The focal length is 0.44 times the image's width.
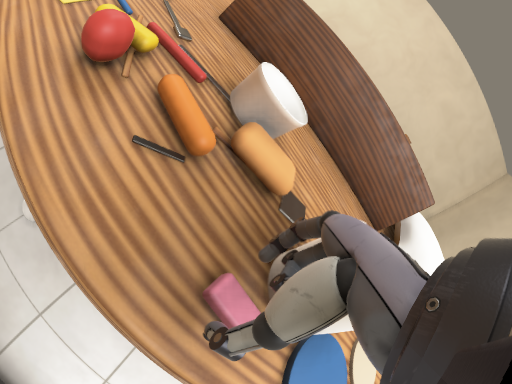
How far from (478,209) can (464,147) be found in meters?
0.86

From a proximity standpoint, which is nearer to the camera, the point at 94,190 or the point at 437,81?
the point at 94,190

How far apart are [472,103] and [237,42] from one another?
3.27m

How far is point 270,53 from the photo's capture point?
449 millimetres

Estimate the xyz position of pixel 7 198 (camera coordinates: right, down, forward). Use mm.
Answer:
(-856, 22, 438)

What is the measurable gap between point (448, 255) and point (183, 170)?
3070mm

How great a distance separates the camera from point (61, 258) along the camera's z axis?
0.307 ft

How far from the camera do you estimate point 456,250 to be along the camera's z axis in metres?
1.90

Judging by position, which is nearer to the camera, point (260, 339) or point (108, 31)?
point (260, 339)

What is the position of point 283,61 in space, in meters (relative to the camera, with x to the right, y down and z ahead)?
(0.062, -0.293, 0.448)

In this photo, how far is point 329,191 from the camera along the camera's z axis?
39.8cm

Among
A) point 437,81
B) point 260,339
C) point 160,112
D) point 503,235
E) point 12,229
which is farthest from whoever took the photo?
point 437,81

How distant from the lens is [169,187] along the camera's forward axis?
0.16 metres

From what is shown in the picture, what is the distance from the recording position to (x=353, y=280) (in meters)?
0.07

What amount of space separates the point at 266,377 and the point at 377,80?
3.07 meters

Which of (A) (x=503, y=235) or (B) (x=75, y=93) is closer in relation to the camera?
(B) (x=75, y=93)

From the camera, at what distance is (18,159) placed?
8.1cm

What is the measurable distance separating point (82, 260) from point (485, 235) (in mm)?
3246

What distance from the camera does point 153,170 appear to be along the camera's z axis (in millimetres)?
156

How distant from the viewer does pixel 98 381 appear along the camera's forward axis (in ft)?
1.36

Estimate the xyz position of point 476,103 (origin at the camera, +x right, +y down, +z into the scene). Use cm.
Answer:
(287.9, -115.6, 178.3)

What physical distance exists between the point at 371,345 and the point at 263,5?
58.7 cm

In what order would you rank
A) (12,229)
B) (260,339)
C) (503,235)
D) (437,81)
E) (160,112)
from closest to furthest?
(260,339) < (160,112) < (12,229) < (503,235) < (437,81)
